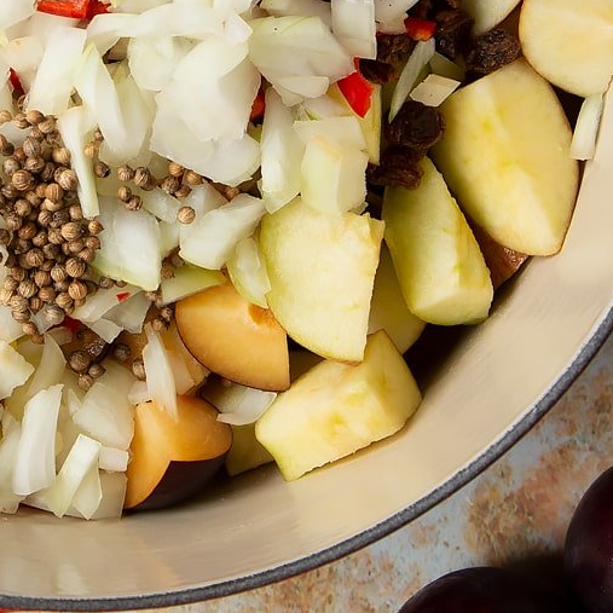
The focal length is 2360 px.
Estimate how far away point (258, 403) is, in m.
0.531
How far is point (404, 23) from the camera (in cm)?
52.2
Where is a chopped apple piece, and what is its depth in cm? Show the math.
Location: (510, 157)
Edge pixels: (489, 73), (536, 255)
Apparent span = sqrt((536 - 489)^2 + (255 - 73)^2) = 188 px
Physical span ≈ 4.2 cm
Distance = focal length * physical span / apparent span = 2360 * 4.2 / 188 = 52.7 cm
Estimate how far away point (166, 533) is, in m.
0.525
